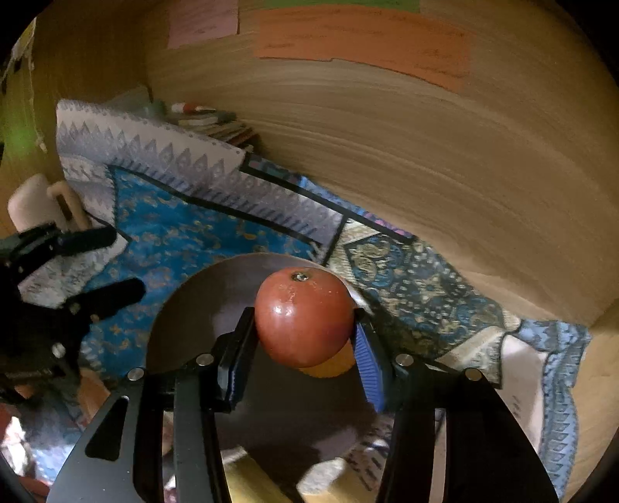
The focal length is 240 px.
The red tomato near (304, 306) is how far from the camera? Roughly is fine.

9 centimetres

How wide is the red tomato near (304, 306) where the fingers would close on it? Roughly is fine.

4 centimetres

